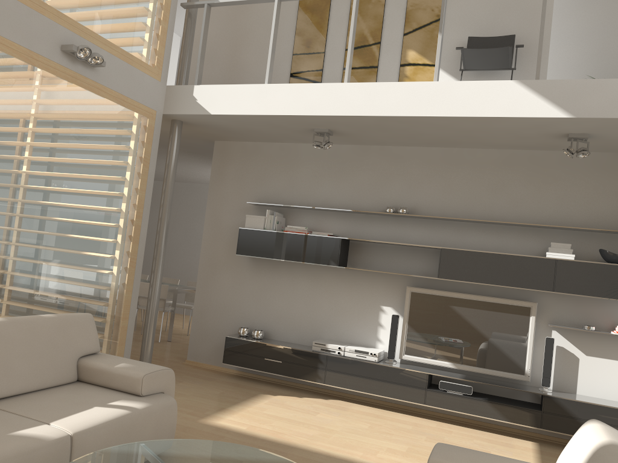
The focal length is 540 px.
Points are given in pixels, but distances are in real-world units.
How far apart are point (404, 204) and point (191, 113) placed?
2366 mm

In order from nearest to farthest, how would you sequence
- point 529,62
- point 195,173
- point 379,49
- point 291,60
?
point 529,62 < point 379,49 < point 291,60 < point 195,173

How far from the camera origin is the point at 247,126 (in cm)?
561

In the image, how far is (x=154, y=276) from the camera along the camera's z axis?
5560 mm

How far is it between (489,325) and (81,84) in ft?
13.9

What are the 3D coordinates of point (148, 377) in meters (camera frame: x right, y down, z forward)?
(-1.01, 0.91, 3.34)

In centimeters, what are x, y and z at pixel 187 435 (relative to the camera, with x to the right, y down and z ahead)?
(-89, 151, 395)

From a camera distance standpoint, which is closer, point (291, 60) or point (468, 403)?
point (468, 403)

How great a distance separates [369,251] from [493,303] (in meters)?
1.35

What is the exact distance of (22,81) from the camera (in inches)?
156

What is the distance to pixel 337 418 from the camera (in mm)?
4823

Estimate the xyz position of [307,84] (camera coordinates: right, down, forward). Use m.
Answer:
(-0.01, -1.35, 4.92)

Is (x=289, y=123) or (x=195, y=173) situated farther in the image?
(x=195, y=173)

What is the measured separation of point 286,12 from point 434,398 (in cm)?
458

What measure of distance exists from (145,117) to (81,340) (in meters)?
2.51

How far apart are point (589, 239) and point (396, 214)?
1.79 m

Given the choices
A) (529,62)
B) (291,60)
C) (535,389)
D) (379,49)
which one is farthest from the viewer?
(291,60)

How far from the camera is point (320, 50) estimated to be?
6.11 meters

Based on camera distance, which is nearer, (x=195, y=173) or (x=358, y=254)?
(x=358, y=254)

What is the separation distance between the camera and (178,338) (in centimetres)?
803

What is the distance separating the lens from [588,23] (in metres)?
6.14

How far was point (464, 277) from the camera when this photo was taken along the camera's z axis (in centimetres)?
503

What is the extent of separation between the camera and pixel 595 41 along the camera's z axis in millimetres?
6093
